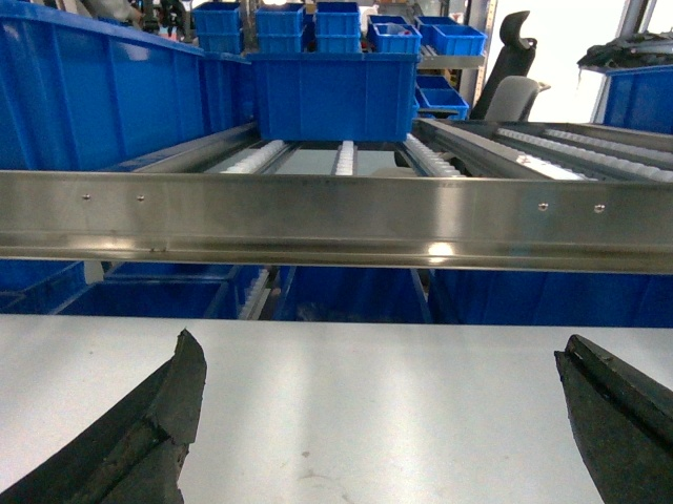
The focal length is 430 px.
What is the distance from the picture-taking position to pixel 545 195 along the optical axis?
1.393 feet

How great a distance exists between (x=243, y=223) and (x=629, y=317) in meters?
0.749

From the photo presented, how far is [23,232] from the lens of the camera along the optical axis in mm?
448

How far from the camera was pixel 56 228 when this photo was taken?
0.444 metres

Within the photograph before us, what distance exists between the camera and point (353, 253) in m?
0.455

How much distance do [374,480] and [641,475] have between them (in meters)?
0.295

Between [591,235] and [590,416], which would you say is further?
[591,235]

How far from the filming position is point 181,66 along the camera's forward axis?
71.5 centimetres

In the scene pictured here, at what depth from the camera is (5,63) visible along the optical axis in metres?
0.390

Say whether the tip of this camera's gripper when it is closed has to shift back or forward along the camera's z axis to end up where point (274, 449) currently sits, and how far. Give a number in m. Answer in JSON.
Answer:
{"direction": "forward", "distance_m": 0.258}

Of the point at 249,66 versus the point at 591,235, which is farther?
the point at 249,66

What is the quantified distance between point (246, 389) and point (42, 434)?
0.179 meters

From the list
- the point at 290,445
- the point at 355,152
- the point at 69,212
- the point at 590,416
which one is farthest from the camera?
the point at 355,152

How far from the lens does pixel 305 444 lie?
1.190 ft

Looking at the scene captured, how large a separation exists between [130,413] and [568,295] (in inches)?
33.03

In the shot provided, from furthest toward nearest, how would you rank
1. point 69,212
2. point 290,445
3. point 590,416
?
point 69,212
point 290,445
point 590,416

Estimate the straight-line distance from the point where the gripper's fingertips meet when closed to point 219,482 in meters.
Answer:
0.298

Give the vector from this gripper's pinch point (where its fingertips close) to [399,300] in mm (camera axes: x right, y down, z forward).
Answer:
(136, 93, 1056)

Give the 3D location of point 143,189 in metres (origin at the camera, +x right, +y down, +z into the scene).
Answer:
(-0.205, -0.070, 0.426)

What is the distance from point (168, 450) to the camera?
0.080 metres

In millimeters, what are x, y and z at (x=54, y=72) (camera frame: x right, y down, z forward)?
(-290, -185, 418)

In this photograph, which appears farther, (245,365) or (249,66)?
(249,66)

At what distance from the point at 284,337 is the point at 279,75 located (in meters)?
0.581

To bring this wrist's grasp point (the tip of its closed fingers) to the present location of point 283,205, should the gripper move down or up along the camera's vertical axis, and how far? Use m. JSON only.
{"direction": "up", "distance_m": 0.077}

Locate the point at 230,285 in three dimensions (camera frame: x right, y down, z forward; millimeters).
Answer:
(-289, 67, 1060)

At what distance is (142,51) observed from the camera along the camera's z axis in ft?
1.899

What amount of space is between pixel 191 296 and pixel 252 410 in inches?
28.31
